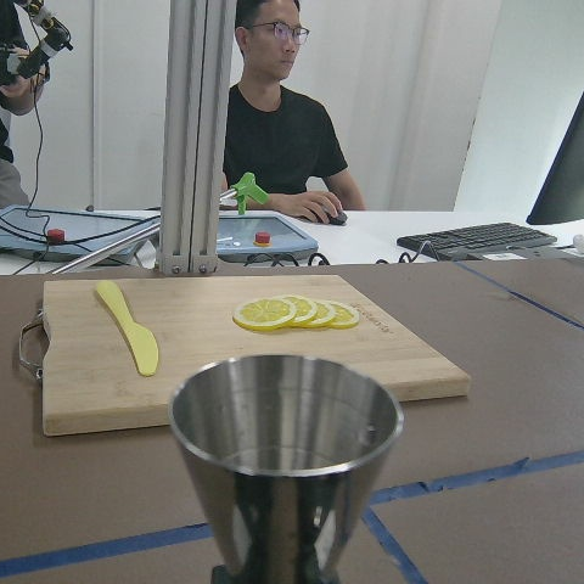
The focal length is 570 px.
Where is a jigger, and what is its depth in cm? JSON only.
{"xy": [286, 437], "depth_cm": 15.8}
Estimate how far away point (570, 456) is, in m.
0.397
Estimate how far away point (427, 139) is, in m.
2.458
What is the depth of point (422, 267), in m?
0.781
